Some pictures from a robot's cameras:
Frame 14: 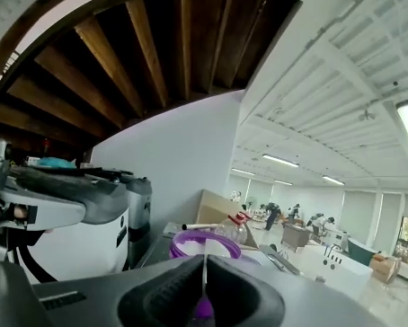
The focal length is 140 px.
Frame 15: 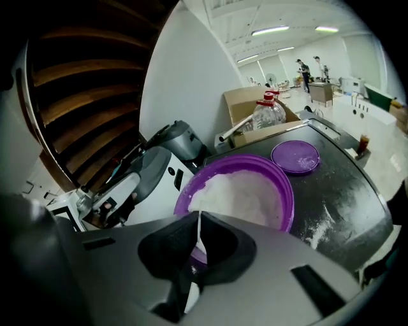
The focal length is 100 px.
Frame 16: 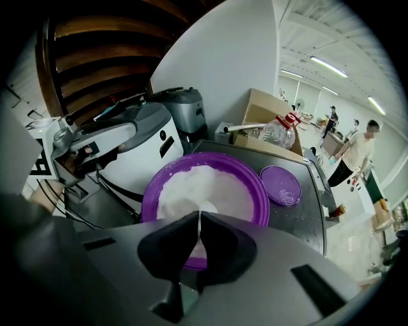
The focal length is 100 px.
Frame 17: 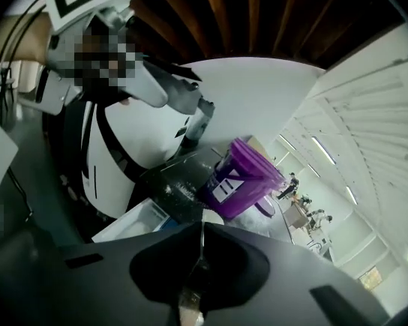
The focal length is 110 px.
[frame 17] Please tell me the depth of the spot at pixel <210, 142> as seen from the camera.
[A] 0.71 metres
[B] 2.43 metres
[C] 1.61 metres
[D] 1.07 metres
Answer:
C
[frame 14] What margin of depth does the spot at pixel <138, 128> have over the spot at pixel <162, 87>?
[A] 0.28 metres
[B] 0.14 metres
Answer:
A
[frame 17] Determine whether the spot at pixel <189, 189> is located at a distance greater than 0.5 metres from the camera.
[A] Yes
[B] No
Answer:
B
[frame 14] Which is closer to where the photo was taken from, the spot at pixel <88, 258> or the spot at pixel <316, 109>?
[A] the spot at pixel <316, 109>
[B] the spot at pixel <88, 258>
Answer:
B
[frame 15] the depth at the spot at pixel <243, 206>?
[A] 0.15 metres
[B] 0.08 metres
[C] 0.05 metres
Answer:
A
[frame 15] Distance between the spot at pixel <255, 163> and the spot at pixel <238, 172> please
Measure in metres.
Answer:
0.04 metres
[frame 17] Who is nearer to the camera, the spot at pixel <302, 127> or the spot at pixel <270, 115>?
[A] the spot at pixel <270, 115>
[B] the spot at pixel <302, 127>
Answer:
A
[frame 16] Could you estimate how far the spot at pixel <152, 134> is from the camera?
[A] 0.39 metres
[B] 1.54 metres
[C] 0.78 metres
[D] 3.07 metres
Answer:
A
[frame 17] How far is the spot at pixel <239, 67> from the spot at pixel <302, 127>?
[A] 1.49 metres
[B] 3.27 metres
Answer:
B
